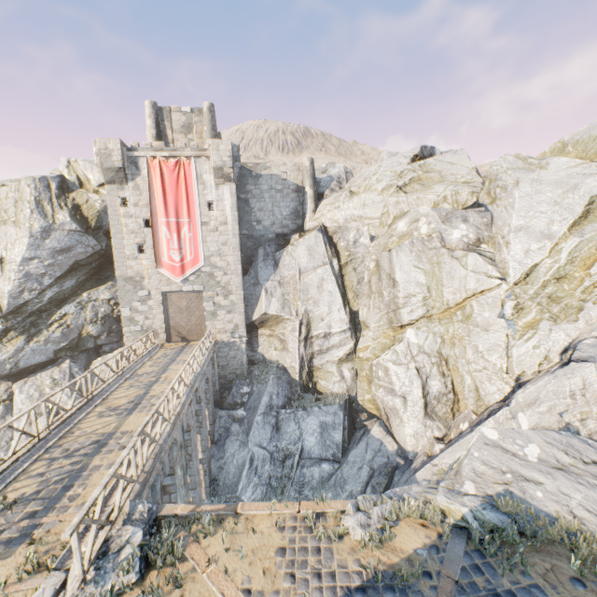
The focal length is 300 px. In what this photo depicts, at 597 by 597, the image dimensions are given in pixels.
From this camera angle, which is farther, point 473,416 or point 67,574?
point 473,416

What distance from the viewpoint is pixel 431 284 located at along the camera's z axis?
17562 mm

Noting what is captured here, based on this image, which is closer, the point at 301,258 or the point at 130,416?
the point at 130,416

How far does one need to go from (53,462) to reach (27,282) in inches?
686

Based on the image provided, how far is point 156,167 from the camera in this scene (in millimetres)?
21297

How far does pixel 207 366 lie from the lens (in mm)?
19250

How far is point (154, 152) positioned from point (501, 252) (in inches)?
905

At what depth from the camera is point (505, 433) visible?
809 centimetres

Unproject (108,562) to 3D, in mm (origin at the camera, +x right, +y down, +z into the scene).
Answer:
(-3597, 5011, 5656)

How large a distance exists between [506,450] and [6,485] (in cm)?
1326

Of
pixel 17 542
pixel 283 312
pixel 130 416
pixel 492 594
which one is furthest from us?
pixel 283 312

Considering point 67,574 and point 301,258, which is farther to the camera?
point 301,258

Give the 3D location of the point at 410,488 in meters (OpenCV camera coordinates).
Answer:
(3.19, 5.39, 8.48)

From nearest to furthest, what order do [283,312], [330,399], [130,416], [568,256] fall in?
[130,416], [568,256], [330,399], [283,312]

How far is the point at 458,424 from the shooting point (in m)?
14.4

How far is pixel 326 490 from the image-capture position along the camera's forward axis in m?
16.4

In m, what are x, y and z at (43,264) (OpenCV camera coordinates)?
(-18.06, -2.41, 21.12)

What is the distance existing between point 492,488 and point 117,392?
14.8 metres

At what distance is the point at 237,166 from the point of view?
22.3 m

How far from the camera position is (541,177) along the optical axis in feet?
51.5

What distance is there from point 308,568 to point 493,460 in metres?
5.13

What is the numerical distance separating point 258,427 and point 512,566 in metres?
16.1

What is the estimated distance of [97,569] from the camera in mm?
5570
